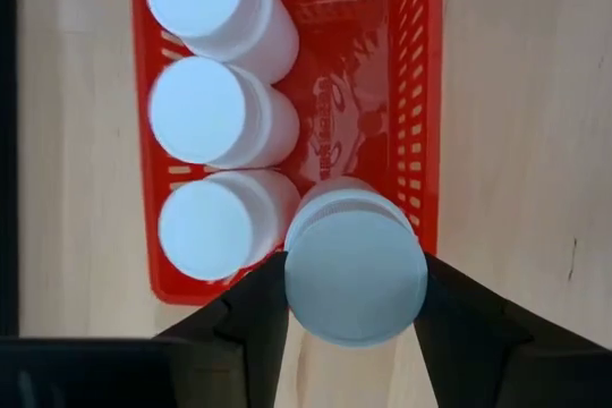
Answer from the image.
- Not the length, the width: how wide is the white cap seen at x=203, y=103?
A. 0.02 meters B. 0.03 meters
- B
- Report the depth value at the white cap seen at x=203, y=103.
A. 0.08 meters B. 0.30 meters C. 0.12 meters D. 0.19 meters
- C
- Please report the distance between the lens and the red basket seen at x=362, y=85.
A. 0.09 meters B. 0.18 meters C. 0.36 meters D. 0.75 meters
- B
